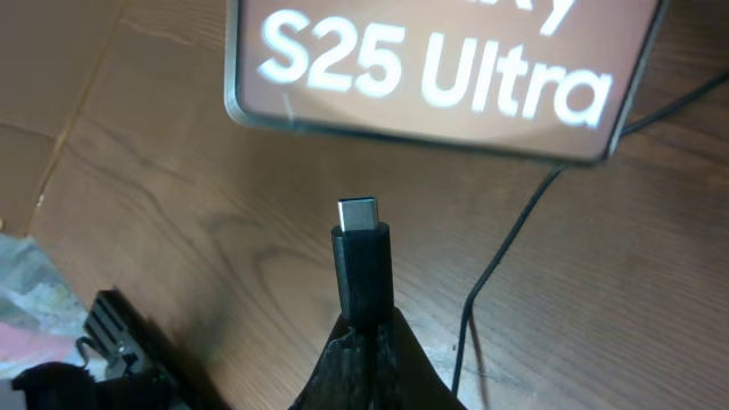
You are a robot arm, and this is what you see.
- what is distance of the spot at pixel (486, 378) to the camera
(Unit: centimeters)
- Around 27.9 centimeters.
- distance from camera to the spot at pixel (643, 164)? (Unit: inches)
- Around 10.1 inches.
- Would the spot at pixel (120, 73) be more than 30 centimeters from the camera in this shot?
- Yes.
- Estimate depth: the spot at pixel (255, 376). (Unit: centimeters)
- Around 38.8 centimeters.
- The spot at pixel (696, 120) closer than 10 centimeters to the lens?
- No.
